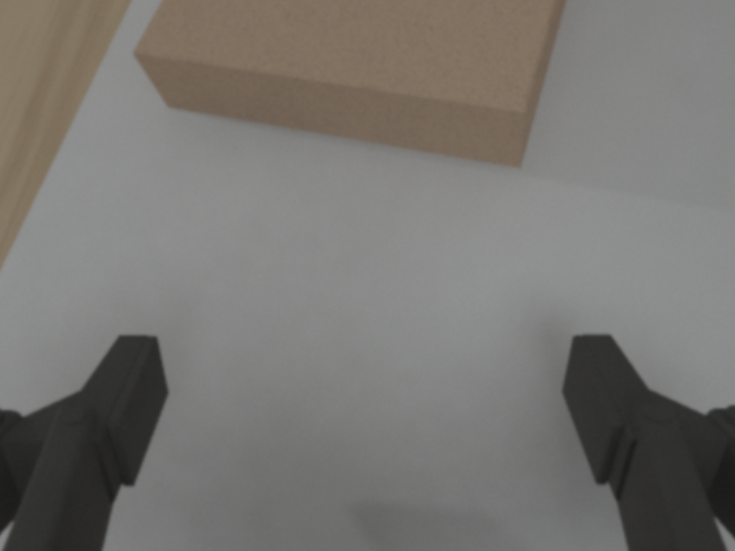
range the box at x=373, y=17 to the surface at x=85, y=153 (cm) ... 10.5
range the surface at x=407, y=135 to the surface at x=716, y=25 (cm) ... 10.2
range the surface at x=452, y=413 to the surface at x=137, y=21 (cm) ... 18.3
